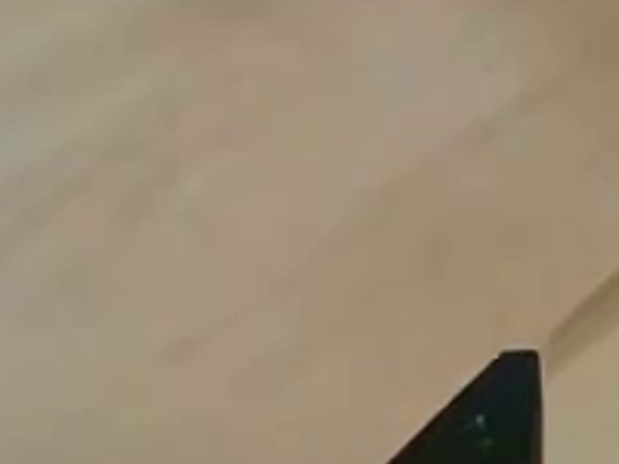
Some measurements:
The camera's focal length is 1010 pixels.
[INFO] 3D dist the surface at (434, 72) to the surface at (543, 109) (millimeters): 29
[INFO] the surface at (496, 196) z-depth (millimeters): 235
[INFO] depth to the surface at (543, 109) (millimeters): 245
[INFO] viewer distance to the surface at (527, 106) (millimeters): 244
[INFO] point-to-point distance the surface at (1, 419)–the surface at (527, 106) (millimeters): 135
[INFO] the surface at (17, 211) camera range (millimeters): 211
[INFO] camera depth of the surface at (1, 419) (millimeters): 201
